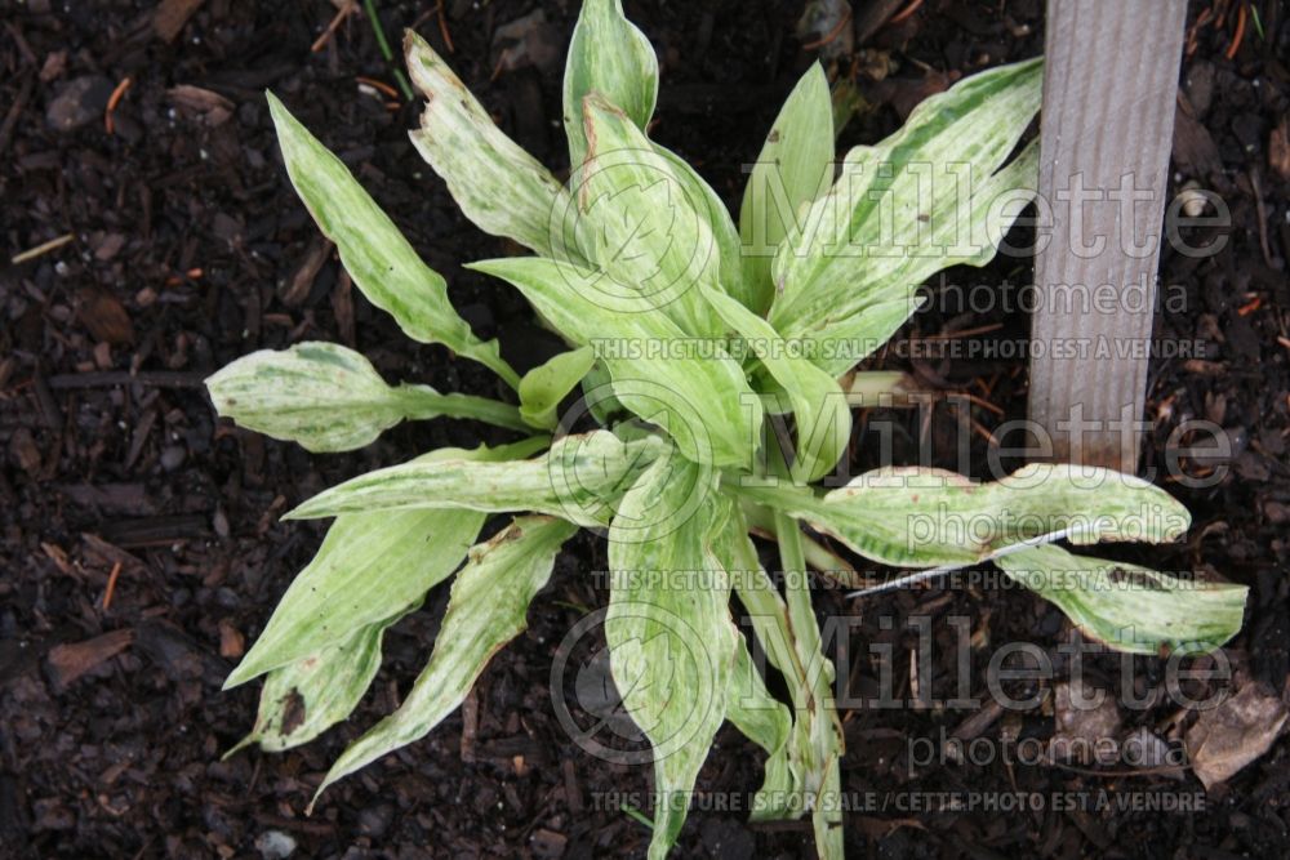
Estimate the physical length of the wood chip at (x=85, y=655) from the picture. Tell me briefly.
Best guess, 3.1 centimeters.

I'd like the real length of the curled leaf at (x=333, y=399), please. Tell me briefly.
Somewhere around 9.7 centimeters.

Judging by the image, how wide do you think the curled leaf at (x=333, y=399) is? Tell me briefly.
Approximately 3.3 centimeters.

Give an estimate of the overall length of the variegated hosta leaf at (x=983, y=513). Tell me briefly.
My estimate is 12.3 centimeters.

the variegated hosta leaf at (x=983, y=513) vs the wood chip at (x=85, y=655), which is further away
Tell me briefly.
It would be the wood chip.

